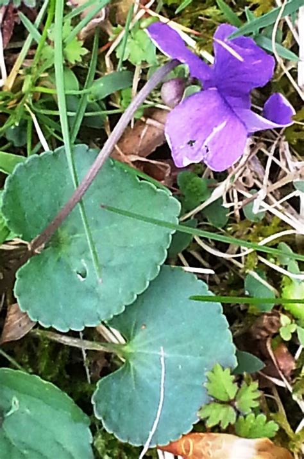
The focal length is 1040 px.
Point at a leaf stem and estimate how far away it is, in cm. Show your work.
Position in the image: (101, 157)
Edges: (33, 254), (174, 59)
Size in the image = √((174 − 33)² + (254 − 59)²) = 241 px
Real size ≈ 3.0 cm
Depth = focal length × real size ÷ size in the image = 1040 × 3.0 ÷ 241 = 12.9 cm
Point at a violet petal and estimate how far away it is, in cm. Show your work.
Position in the image: (205, 132)
Edges: (171, 111), (242, 154)
Size in the image = √((242 − 171)² + (154 − 111)²) = 83 px
Real size ≈ 1.0 cm
Depth = focal length × real size ÷ size in the image = 1040 × 1.0 ÷ 83 = 12.5 cm
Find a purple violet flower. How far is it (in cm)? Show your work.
Position in the image: (220, 98)
Edges: (220, 25), (221, 170)
Size in the image = √((221 − 220)² + (170 − 25)²) = 145 px
Real size ≈ 1.8 cm
Depth = focal length × real size ÷ size in the image = 1040 × 1.8 ÷ 145 = 12.9 cm
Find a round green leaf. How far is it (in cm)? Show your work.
Position in the image: (181, 355)
Edges: (130, 442), (195, 278)
Size in the image = √((195 − 130)² + (442 − 278)²) = 176 px
Real size ≈ 2.4 cm
Depth = focal length × real size ÷ size in the image = 1040 × 2.4 ÷ 176 = 14.2 cm
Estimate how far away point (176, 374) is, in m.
0.14
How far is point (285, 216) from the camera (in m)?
0.14
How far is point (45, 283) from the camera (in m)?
0.14
